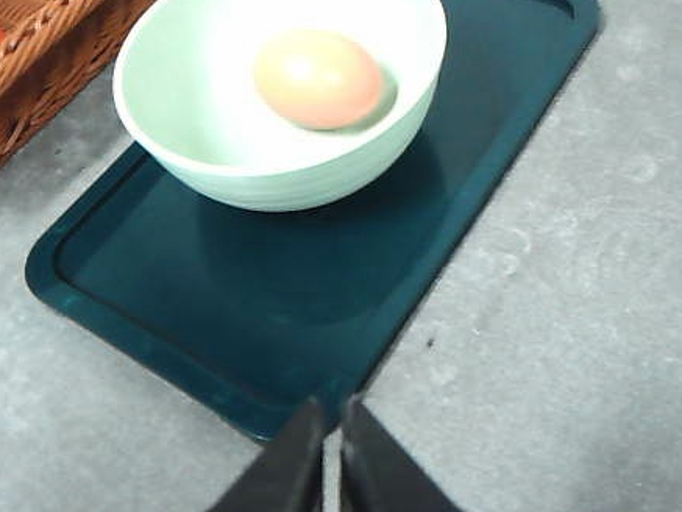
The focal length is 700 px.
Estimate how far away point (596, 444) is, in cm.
24.1
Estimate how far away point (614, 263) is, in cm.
27.6
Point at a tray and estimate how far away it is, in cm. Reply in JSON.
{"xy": [259, 312], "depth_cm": 28.5}
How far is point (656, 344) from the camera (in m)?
0.26
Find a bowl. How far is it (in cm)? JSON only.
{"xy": [189, 105], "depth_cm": 31.9}
